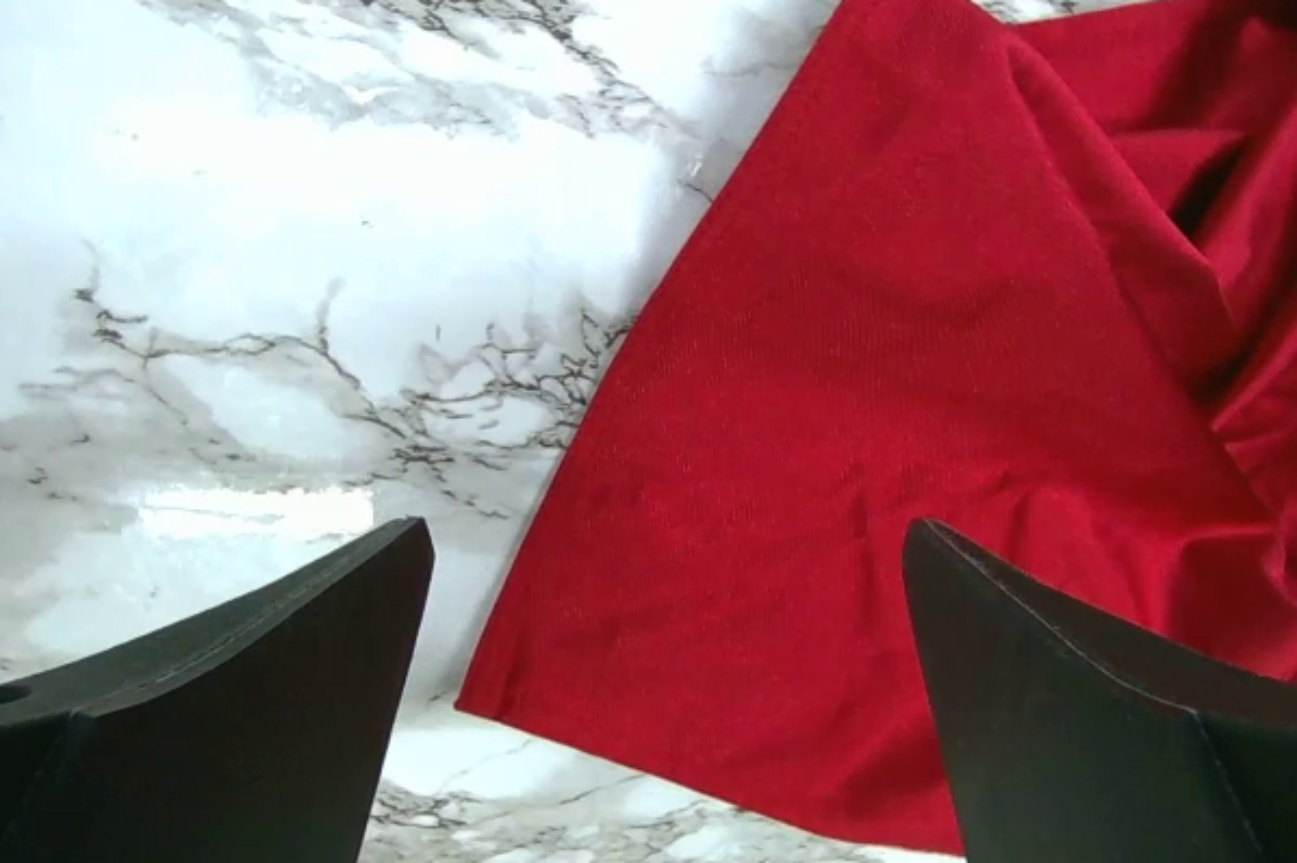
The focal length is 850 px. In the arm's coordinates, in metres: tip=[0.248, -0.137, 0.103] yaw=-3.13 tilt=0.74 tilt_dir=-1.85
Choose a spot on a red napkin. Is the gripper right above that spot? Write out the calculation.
Red napkin: pixel (1037, 287)
Where the gripper would land: (596, 452)
Offset right in the image ≈ 0.122 m
Offset up in the image ≈ 0.045 m
Image right, in the arm's axes = (cos(yaw), sin(yaw)) = (cos(-3.13), sin(-3.13)) = (-1.000, -0.012)
Image up, in the arm's axes = (-sin(yaw), cos(yaw)) = (0.012, -1.000)
Move = offset right * image right + offset up * image up = 0.122 * (-1.000, -0.012) + 0.045 * (0.012, -1.000) = (-0.121, -0.046) m
Target = tip + move = (0.248, -0.137) + (-0.121, -0.046) = (0.127, -0.183) m
Distance to move = sqrt((-0.121)^2 + (-0.046)^2) = 0.129 m
Lined up (within 0.02 m)? 0.129 >= 0.02, so no
